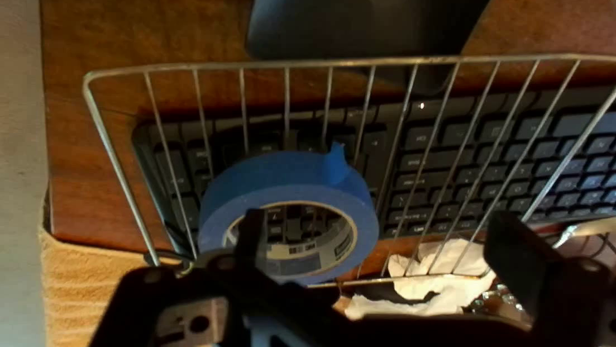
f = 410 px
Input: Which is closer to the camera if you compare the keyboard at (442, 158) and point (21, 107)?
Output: keyboard at (442, 158)
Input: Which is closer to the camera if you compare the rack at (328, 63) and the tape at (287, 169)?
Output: rack
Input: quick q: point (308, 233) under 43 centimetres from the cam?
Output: Yes.
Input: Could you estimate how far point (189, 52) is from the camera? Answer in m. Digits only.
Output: 0.207
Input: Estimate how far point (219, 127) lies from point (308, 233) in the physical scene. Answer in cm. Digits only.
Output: 11.6
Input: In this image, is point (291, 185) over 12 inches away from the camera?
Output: No.
